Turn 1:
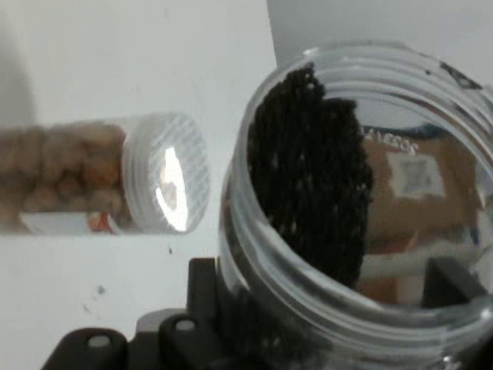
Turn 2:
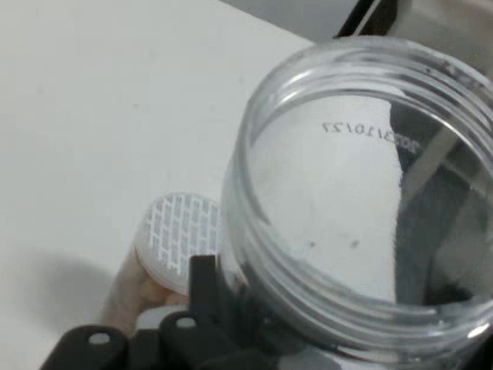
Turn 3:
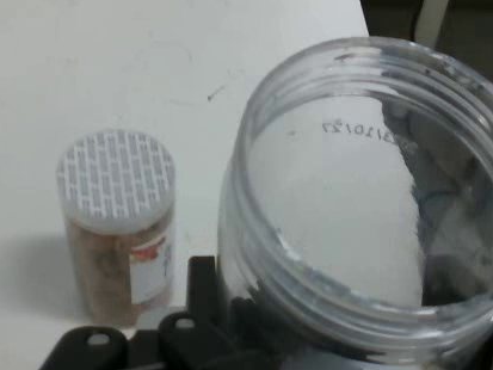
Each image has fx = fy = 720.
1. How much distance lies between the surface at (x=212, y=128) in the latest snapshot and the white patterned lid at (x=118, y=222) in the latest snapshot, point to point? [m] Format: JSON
{"result_m": 0.220}
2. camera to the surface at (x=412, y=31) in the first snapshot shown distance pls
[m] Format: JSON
{"result_m": 0.981}
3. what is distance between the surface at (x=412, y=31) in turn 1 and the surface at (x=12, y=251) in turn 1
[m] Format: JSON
{"result_m": 0.705}
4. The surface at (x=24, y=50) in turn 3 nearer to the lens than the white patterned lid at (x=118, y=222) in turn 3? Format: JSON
{"result": false}
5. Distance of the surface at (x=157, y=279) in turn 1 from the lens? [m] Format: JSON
{"result_m": 0.568}
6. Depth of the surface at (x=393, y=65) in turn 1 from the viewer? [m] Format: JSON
{"result_m": 0.175}
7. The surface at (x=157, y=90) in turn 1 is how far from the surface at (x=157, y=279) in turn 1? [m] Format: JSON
{"result_m": 0.152}
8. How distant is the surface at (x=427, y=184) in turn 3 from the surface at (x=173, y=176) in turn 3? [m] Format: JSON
{"result_m": 0.216}
